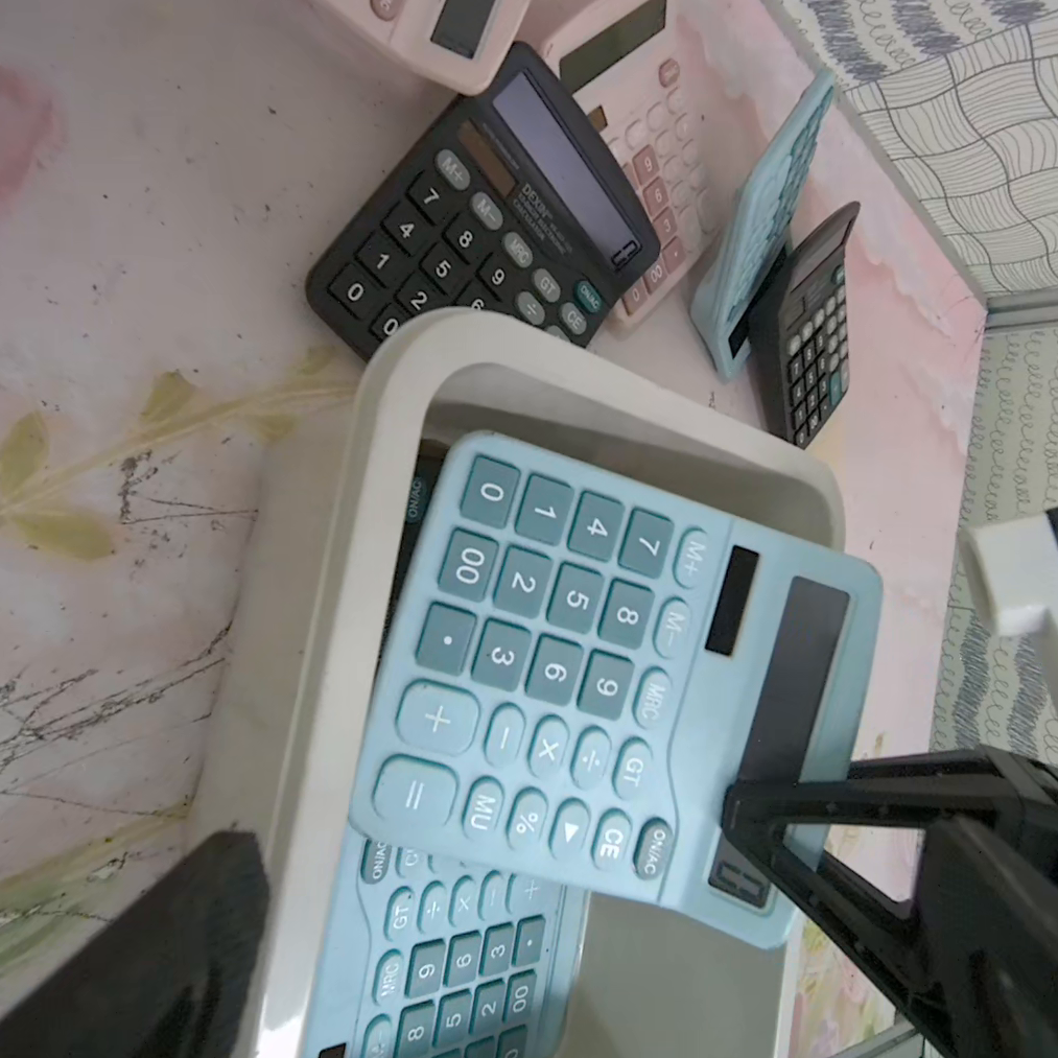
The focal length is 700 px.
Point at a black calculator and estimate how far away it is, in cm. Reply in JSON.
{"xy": [507, 222], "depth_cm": 32.3}
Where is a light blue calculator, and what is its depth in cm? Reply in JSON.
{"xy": [632, 645], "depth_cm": 22.1}
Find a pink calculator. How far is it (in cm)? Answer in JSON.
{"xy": [611, 53], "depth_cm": 35.3}
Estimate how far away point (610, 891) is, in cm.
21.8
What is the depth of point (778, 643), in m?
0.232
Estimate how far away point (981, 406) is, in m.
0.864
